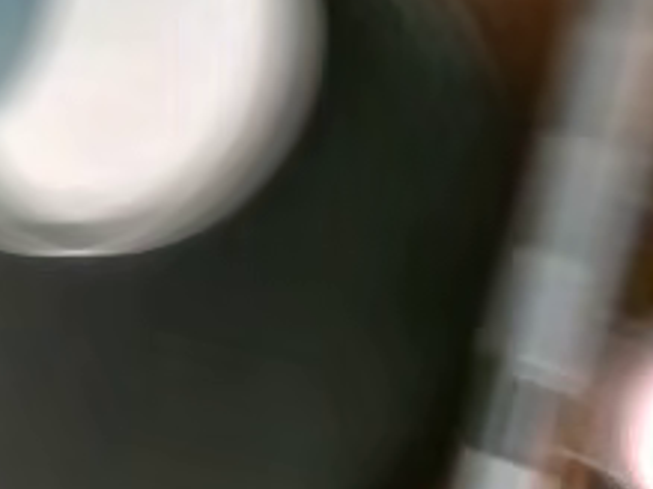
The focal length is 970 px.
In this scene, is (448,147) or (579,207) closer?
(579,207)

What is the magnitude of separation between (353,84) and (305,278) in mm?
85

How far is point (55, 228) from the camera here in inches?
16.91

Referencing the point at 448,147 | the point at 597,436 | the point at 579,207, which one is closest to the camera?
the point at 579,207

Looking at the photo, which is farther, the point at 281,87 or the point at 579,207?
the point at 281,87

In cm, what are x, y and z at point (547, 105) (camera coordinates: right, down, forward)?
(8.5, -5.5, 41.8)

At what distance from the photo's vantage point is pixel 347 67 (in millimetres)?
429

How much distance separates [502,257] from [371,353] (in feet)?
0.211

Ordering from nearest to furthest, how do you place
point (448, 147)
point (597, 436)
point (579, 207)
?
point (579, 207), point (597, 436), point (448, 147)

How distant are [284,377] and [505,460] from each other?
11.1 centimetres

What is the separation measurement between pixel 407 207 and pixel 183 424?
0.133 metres

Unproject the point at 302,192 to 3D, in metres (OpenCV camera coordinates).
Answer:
(-0.012, -0.022, 0.425)

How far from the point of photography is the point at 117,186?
1.419 ft

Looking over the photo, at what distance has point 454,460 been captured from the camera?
393mm

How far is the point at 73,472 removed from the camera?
422 millimetres

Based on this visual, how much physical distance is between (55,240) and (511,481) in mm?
219

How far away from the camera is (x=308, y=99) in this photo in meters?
0.429

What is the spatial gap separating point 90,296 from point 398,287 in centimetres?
13.6

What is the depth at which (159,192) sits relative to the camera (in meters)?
0.429

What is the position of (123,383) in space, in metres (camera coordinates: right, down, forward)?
(-0.090, 0.062, 0.424)

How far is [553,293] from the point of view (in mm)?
346

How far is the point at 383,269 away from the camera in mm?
416

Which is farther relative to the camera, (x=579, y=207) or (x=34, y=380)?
(x=34, y=380)
